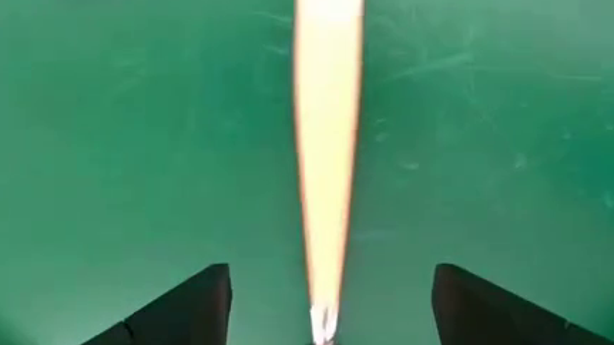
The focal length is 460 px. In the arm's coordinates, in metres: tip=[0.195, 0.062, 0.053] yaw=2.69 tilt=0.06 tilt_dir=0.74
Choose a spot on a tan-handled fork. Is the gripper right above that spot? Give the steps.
Tan-handled fork: at (328, 134)
Going straight down, the gripper lands at: (321, 193)
Offset right in the picture ≈ 0.002 m
Offset up in the picture ≈ 0.021 m
Picture right, in the arm's axes = (cos(yaw), sin(yaw)) = (cos(2.69), sin(2.69)) = (-0.900, 0.436)
Picture up, in the arm's axes = (-sin(yaw), cos(yaw)) = (-0.436, -0.900)
Move = offset right * picture right + offset up * picture up = 0.002 * (-0.900, 0.436) + 0.021 * (-0.436, -0.900) = (-0.011, -0.018) m
Target = tip + move = (0.195, 0.062) + (-0.011, -0.018) = (0.184, 0.044) m
Length of the move = sqrt((-0.011)^2 + (-0.018)^2) = 0.021 m
Lined up (within 0.02 m)? 0.021 >= 0.02, so no
